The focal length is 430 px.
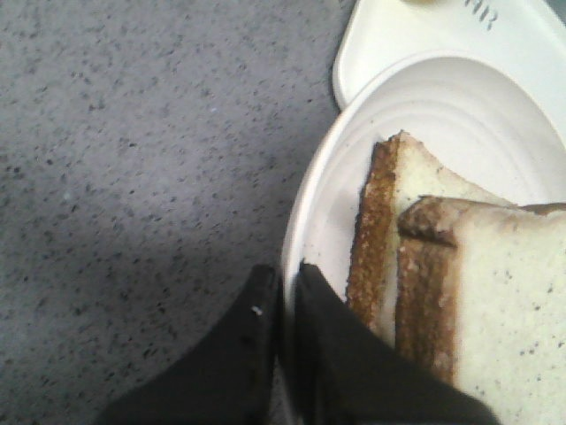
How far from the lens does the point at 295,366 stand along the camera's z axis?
0.349 ft

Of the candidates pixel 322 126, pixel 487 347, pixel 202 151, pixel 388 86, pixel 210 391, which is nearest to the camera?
pixel 210 391

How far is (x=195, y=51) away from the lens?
0.227m

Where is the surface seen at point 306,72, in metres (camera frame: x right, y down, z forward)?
(0.014, -0.074, 0.267)

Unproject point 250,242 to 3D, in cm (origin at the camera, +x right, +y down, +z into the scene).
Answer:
(-1.7, 2.5, 21.7)

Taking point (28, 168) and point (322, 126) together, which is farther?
point (322, 126)

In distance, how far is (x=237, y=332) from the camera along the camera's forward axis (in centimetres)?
8.4

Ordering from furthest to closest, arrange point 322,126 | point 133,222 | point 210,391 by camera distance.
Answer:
point 322,126, point 133,222, point 210,391

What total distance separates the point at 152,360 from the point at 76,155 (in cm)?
9.2

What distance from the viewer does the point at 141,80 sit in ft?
0.682

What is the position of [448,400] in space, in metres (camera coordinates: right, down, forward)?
(0.023, 0.029, 0.061)

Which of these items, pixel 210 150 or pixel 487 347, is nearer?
pixel 487 347

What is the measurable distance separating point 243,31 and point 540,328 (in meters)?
0.202

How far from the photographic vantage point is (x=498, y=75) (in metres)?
0.183

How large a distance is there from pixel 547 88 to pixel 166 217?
42.1 centimetres

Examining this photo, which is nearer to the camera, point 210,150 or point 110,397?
point 110,397

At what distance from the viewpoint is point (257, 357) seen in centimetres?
7.5

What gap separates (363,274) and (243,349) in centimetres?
8.5

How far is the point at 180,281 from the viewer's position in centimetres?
19.5

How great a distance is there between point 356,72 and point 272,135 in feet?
0.292

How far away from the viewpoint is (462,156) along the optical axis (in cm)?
19.9

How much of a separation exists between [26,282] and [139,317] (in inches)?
1.76

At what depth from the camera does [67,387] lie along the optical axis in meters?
0.165
